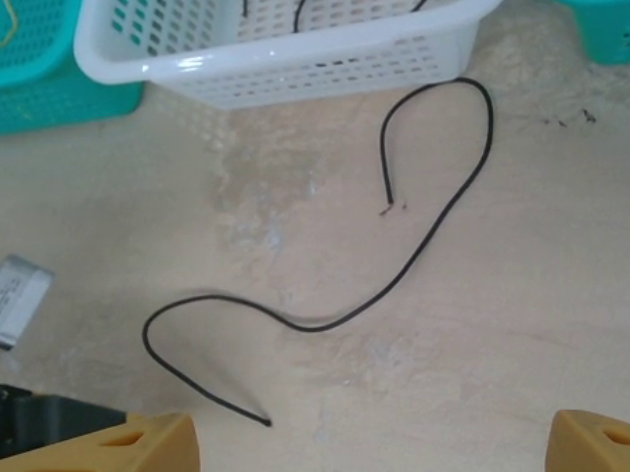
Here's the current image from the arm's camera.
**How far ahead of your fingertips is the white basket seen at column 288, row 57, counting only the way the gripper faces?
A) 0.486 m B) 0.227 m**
B)

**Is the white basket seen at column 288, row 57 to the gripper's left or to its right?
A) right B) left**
B)

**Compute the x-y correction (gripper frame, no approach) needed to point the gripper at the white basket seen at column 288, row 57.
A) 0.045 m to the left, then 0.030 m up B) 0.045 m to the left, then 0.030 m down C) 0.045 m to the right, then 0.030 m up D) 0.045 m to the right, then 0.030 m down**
A)

